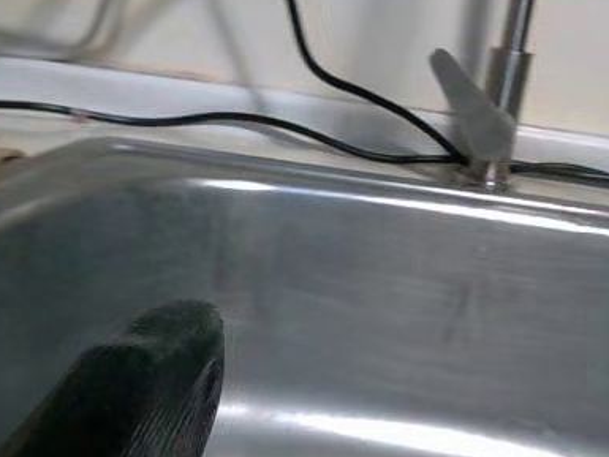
Input: Am I right that the spot at (367, 318) is closer to the camera than the spot at (19, 30), or not?
Output: Yes
Input: Give the depth of the faucet at (510, 86) relative to the camera. Roughly is fine. Reply in plain English.
Output: The faucet at (510, 86) is at a depth of 0.40 m.
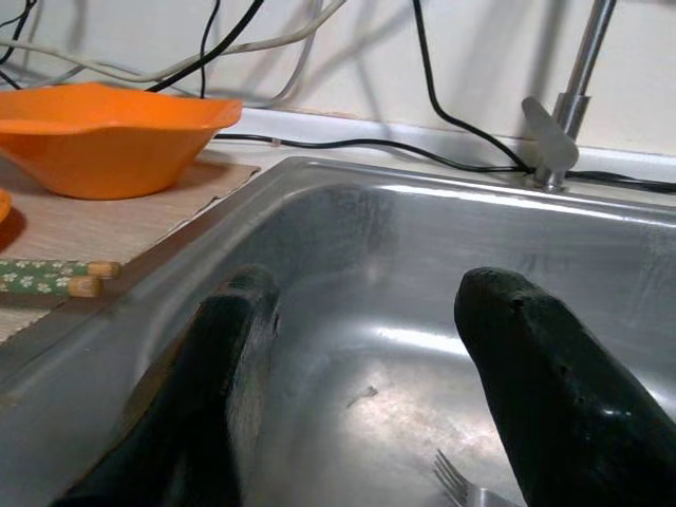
Input: Am I right that the metal fork at (465, 489) is closer to the camera than the spot at (397, 63), or not?
Output: Yes
Input: Give the depth of the spot at (556, 282) relative to the camera. Roughly is fine. Reply in plain English.
Output: The spot at (556, 282) is at a depth of 0.41 m.
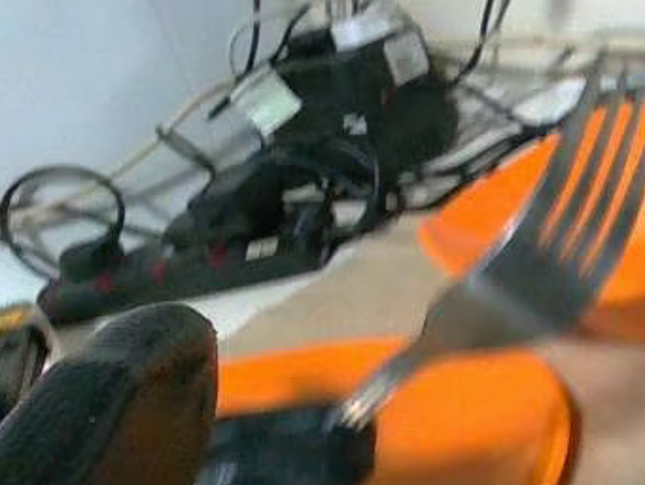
Input: Am I right that the fork at (564, 239) is closer to the camera than the spot at (182, 269), or not?
Output: Yes
Input: Give the depth of the spot at (592, 393) relative to the camera. Roughly is fine. Reply in plain English.
Output: The spot at (592, 393) is at a depth of 0.27 m.
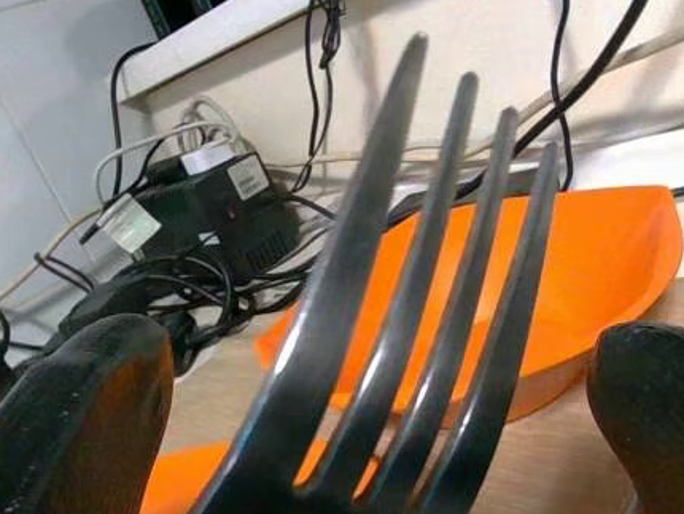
Input: Am I right that the spot at (374, 43) is closer to the camera than the spot at (11, 279), or not?
Output: Yes
Input: Give the depth of the spot at (143, 255) relative to the camera. Roughly is fine. Reply in plain English.
Output: The spot at (143, 255) is at a depth of 0.63 m.
